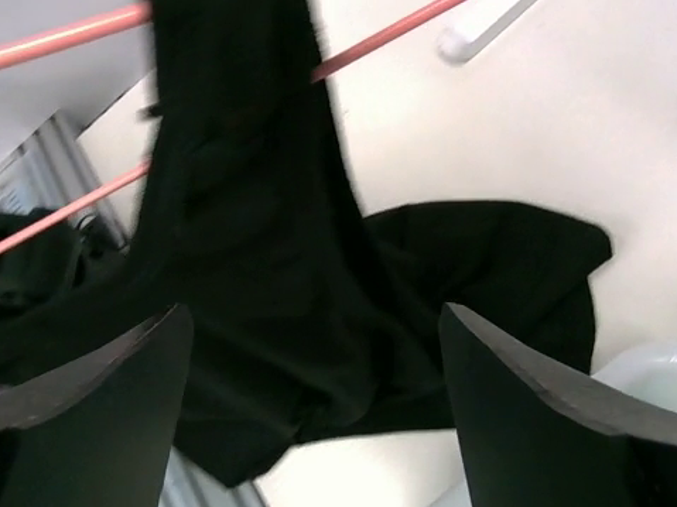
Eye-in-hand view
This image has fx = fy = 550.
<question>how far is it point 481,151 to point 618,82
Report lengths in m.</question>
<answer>0.121 meters</answer>
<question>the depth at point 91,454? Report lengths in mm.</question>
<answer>86 millimeters</answer>
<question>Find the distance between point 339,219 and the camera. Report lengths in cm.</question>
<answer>22.1 centimeters</answer>
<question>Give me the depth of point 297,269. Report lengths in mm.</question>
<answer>246 millimeters</answer>
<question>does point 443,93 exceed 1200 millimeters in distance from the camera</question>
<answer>no</answer>
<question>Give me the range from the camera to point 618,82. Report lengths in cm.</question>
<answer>45.8 centimeters</answer>
